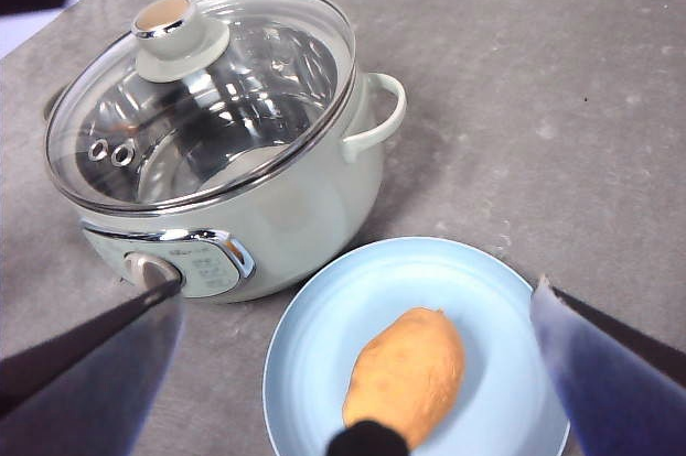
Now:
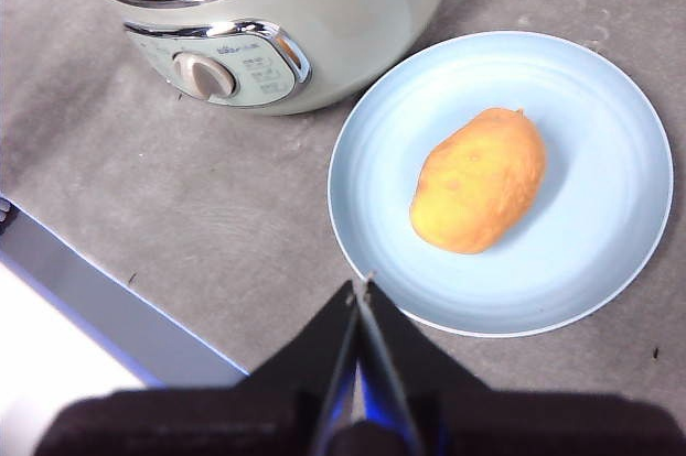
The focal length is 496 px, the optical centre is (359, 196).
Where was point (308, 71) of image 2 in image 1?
[252, 268]
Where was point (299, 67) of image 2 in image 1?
[244, 266]
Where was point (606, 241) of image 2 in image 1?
[523, 439]
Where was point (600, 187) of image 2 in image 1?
[514, 384]
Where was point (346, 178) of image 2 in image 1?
[282, 370]
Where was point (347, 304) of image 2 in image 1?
on the gripper
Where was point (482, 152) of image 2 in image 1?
[408, 353]
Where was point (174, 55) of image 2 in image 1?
[126, 254]
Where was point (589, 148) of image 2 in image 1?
[502, 344]
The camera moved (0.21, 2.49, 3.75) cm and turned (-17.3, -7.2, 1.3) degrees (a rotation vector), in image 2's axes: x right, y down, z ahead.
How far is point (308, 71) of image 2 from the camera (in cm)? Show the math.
Match in image 1: (252, 268)
Lens distortion: small
Without the rotation = (252, 268) rotated by (17.3, 7.2, -1.3) degrees = (316, 119)
Shift in y = 119 − 71 = 48 px
Pixels from centre = 119 − 196 = -77 px
Depth = (focal length × move down − pixels from centre × move ahead) / shift = (496 × 2.49 − (-77) × 3.75) / 48 = (1235.04 − (-288.75)) / 48 = 1523.79 / 48 = 31.7 cm
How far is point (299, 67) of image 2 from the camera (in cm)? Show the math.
Match in image 1: (244, 266)
Lens distortion: small
Without the rotation = (244, 266) rotated by (17.3, 7.2, -1.3) degrees = (308, 117)
Shift in y = 117 − 67 = 50 px
Pixels from centre = 117 − 196 = -79 px
Depth = (focal length × move down − pixels from centre × move ahead) / shift = (496 × 2.49 − (-79) × 3.75) / 50 = (1235.04 − (-296.25)) / 50 = 1531.29 / 50 = 30.6 cm
